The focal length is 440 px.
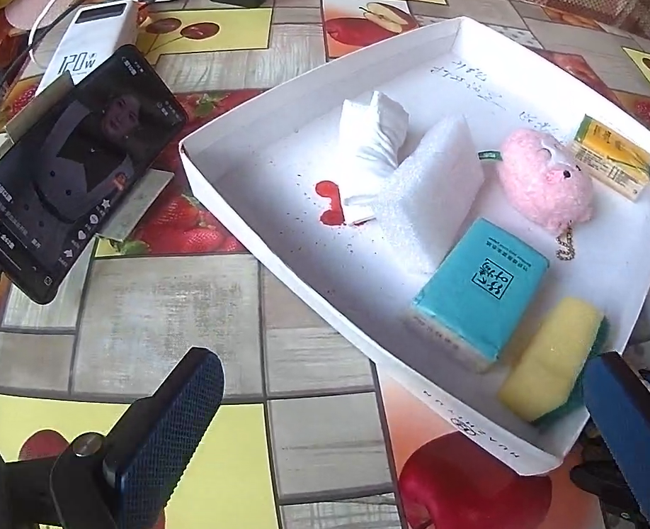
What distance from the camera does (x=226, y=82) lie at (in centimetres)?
33.2

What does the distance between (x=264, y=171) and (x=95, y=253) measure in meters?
0.118

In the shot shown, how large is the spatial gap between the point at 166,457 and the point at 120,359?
5.53 inches

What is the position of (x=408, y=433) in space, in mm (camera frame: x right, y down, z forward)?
(37, 80, 193)

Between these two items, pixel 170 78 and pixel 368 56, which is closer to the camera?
pixel 368 56

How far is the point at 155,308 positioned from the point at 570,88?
36.5 cm

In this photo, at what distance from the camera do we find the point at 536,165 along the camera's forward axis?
0.797 feet

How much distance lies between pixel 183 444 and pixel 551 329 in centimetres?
16.5

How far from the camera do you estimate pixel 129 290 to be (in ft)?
0.738

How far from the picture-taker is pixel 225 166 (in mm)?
266

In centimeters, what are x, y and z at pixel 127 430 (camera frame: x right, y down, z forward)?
(-4.2, 3.4, 8.0)

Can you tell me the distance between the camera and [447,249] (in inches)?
9.21

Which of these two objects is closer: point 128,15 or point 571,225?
point 571,225

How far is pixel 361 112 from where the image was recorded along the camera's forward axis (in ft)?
0.863

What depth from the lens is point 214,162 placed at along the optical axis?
257 millimetres

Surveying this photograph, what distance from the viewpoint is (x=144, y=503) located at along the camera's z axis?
0.236 ft

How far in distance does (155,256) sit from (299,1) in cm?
35.3

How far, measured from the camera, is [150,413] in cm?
8.5

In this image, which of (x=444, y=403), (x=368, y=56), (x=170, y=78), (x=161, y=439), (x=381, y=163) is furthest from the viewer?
(x=170, y=78)

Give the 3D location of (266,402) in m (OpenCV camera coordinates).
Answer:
(-0.029, 0.065, 0.198)

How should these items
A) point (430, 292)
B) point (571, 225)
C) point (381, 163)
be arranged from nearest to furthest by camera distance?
point (430, 292) → point (381, 163) → point (571, 225)

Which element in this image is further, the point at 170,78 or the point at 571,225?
the point at 170,78

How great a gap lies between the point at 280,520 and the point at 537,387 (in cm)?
12.8
